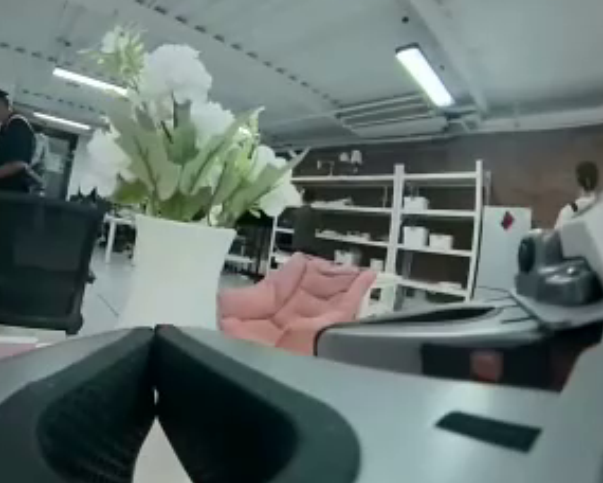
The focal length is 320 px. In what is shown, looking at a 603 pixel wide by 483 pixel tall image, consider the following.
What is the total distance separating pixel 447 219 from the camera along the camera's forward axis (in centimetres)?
433.6

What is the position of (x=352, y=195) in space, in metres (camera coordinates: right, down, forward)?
(0.760, -0.651, 4.993)

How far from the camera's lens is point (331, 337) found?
0.17m

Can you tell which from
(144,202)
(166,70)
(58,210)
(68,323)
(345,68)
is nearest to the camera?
(166,70)

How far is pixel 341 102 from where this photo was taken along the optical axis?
4.45 meters

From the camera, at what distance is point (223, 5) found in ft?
7.46

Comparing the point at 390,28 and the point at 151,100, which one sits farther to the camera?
the point at 390,28

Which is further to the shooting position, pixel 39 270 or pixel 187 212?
pixel 39 270

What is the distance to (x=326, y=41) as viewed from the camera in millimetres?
2924

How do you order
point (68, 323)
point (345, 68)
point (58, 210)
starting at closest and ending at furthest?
1. point (58, 210)
2. point (68, 323)
3. point (345, 68)

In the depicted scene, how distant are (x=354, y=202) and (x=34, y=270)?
442.0cm

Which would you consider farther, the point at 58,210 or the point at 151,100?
the point at 58,210

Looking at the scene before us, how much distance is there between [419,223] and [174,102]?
15.126 feet

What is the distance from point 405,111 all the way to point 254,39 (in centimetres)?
228.6

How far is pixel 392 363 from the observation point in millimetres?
158

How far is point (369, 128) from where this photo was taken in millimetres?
4583

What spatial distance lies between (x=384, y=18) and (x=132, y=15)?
2242 millimetres

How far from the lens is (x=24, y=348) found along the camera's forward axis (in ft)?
1.10

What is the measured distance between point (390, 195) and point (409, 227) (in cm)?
59.2

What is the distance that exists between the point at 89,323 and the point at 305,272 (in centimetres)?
166.9

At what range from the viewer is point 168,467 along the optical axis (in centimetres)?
22.0

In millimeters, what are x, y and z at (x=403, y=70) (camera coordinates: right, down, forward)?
(1240, -1778, 3449)

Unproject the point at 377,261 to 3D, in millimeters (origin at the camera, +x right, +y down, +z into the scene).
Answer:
(1011, 272, 4608)
